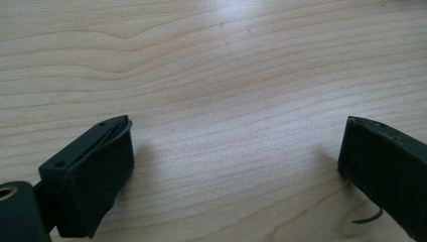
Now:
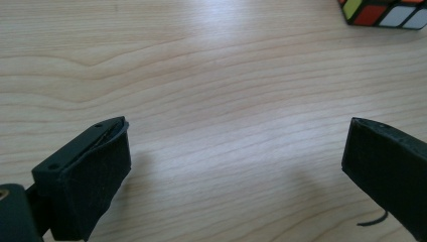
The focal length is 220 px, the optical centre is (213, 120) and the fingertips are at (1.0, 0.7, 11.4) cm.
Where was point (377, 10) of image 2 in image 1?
out of view
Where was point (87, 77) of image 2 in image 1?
[124, 48]
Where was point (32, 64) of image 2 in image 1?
[73, 38]
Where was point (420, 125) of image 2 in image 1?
out of view
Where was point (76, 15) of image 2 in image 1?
out of view
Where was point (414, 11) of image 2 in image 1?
out of view
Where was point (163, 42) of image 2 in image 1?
[196, 14]
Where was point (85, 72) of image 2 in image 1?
[122, 44]
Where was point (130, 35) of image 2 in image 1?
[163, 8]
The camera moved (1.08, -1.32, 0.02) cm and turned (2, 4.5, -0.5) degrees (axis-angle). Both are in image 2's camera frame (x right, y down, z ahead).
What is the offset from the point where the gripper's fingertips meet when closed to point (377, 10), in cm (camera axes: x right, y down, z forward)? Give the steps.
Match in image 1: out of view, so can't triangulate
Estimated depth ≈ 14.5 cm
Right of the camera ≈ 11.0 cm
Down from the camera ≈ -7.4 cm
Offset = (right, down, depth) - fingertips = (11.0, -7.4, 14.5) - (1.0, 0.7, 11.4) = (10.0, -8.1, 3.1) cm
Would closing now pinch that exact spot? no
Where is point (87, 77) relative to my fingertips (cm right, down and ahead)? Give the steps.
Match in image 1: (124, 48)
Lens distortion: small
With the camera's turn undone = (124, 48) rotated by (-2, -4.5, 0.5) degrees = (105, 53)
Shift in y = 53 - 77 = -24 px
Pixels from centre = 53 - 120 = -67 px
Depth = (focal length × move down - pixels from centre × move ahead) / shift = (220 × (-1.32) - (-67) × 0.02) / (-24) = (-290.4 - (-1.34)) / (-24) = -289.06 / (-24) = 12.0 cm
Right of the camera = (x - centre x) × depth / focal length = (87 - 213) × 12.0 / 220 = -6.9 cm
Down from the camera = (y - centre y) × depth / focal length = (77 - 120) × 12.0 / 220 = -2.3 cm
Offset = (right, down, depth) - fingertips = (-6.9, -2.3, 12.0) - (1.0, 0.7, 11.4) = (-7.9, -3.0, 0.6) cm
Would closing now pinch that exact spot? no
